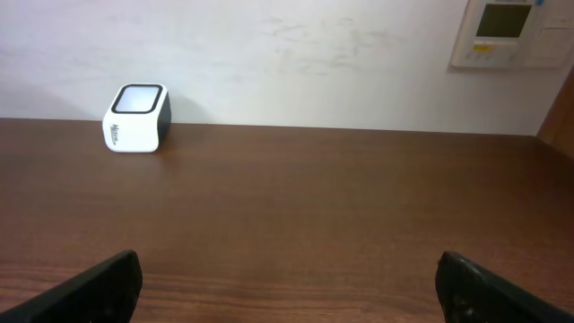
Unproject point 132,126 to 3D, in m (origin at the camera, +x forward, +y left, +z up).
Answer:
(0.484, 0.254, 0.056)

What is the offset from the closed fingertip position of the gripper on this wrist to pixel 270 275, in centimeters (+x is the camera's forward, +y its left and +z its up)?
(19.9, 1.4, -8.2)

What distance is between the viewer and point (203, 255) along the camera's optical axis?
31.4 centimetres

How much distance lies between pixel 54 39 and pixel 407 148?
708 millimetres

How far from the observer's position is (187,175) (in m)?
0.451

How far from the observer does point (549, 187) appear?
46.7 centimetres

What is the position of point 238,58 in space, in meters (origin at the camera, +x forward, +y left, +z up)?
(0.567, 0.090, 0.198)

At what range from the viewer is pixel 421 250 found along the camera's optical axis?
13.09 inches

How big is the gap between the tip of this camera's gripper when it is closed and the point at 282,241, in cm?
24.8

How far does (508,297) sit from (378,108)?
0.592 meters

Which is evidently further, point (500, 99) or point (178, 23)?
point (500, 99)

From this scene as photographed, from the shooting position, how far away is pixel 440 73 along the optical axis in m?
0.584

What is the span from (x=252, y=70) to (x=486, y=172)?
1.530 ft

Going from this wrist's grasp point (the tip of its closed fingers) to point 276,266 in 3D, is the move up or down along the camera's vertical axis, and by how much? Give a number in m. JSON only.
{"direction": "down", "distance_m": 0.077}

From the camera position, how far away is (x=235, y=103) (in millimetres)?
612

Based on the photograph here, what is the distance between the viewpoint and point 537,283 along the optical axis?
29.9cm

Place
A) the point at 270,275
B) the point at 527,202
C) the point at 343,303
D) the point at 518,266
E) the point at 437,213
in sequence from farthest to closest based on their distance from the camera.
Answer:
the point at 527,202 → the point at 437,213 → the point at 518,266 → the point at 270,275 → the point at 343,303

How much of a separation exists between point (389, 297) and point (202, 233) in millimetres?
213

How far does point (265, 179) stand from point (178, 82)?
11.73 inches

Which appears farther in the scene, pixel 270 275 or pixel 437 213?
pixel 437 213

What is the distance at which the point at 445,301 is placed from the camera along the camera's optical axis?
0.088m

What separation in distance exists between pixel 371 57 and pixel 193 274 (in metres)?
0.495

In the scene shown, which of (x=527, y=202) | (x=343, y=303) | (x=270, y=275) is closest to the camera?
(x=343, y=303)

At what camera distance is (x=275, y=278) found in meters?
0.292

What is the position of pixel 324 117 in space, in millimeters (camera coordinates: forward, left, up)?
(629, -86, 93)

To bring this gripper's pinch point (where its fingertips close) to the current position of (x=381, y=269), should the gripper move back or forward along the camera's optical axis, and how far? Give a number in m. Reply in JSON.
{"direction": "forward", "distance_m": 0.212}
